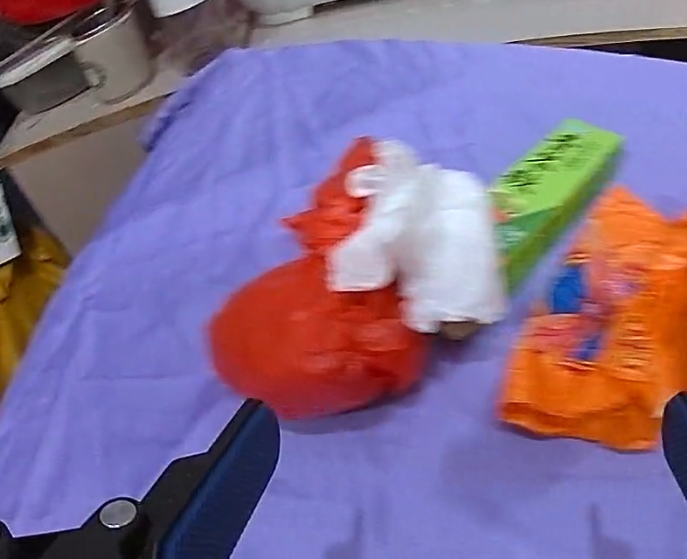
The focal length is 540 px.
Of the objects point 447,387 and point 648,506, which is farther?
point 447,387

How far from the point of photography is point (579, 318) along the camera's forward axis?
0.781 feet

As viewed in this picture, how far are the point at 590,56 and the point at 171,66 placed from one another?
18.69 inches

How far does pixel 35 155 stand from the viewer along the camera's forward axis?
0.598m

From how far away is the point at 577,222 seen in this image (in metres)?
0.283

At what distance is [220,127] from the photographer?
418 millimetres

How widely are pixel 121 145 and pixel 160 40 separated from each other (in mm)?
150

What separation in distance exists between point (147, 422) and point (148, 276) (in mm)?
101

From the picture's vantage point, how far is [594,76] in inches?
14.46

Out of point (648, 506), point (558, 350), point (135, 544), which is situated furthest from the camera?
point (558, 350)

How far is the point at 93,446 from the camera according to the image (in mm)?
266

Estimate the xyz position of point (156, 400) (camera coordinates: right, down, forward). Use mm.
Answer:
(-103, 64, 274)

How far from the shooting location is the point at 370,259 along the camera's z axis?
23.0cm

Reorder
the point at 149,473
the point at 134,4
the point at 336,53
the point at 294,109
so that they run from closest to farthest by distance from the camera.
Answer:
the point at 149,473 → the point at 294,109 → the point at 336,53 → the point at 134,4

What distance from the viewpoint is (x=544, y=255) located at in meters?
0.276

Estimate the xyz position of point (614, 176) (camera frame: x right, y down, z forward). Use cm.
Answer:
(16.8, -6.5, 30.2)

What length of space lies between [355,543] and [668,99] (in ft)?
1.218

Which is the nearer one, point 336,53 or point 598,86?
point 598,86

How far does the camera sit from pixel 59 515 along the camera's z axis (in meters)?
0.244

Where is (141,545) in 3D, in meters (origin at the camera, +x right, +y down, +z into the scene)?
(-0.034, 0.041, 0.074)

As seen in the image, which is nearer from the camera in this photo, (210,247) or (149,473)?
(149,473)

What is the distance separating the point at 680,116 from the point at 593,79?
0.076 metres

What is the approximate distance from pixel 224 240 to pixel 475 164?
167 mm
